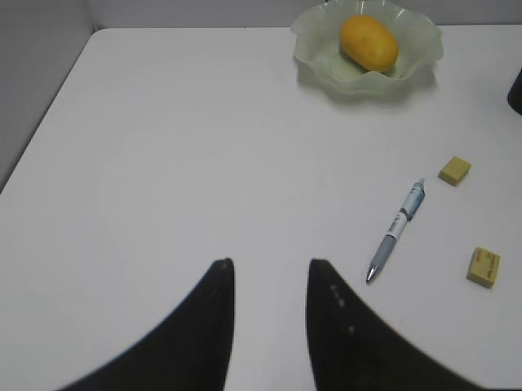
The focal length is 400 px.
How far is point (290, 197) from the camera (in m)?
0.448
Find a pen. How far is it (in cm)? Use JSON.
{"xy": [416, 195], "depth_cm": 43.4}
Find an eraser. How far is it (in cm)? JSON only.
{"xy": [483, 269], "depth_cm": 37.7}
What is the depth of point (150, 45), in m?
0.663
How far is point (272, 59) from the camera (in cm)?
63.1
